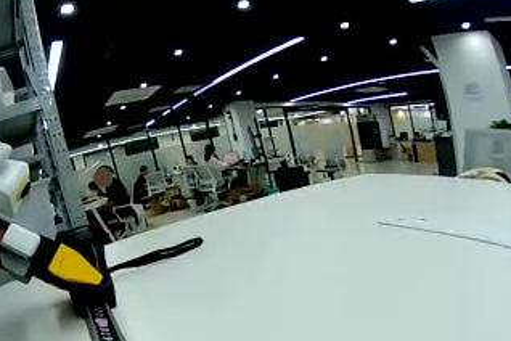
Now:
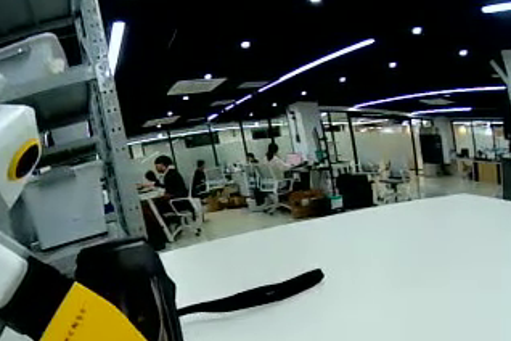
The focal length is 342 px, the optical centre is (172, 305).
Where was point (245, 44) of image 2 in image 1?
[177, 51]
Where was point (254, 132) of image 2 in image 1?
[193, 134]
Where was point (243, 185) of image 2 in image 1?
[183, 187]
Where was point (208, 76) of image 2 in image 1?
[143, 85]
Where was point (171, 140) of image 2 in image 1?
[111, 149]
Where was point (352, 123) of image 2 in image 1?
[289, 117]
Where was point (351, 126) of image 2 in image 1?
[287, 120]
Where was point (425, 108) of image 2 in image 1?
[360, 97]
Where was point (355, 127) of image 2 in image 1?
[293, 121]
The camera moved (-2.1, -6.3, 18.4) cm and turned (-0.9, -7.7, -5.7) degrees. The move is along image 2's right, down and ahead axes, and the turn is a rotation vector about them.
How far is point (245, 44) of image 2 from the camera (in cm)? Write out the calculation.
Same point in image 1: (177, 51)
Lens distortion: too large to triangulate
Depth ≈ 345.8 cm
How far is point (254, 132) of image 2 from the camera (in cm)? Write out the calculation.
Same point in image 1: (193, 134)
Lens distortion: too large to triangulate
Depth ≈ 527.7 cm
